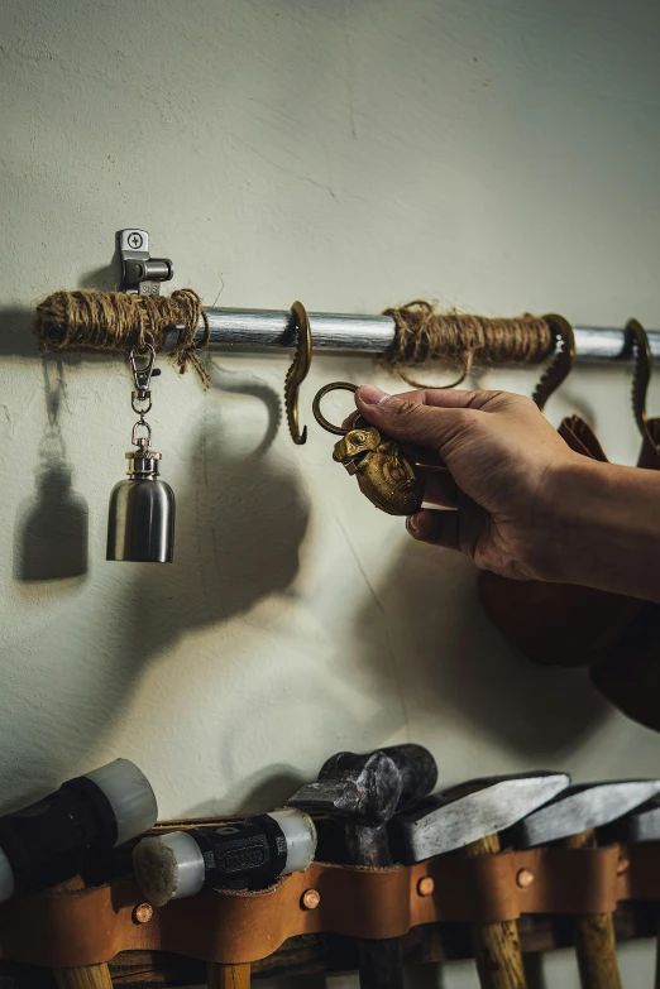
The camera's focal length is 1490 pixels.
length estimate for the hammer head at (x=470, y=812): 9.9 centimeters
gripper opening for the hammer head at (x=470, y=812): 2.9 centimeters
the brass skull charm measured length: 7.7 centimeters
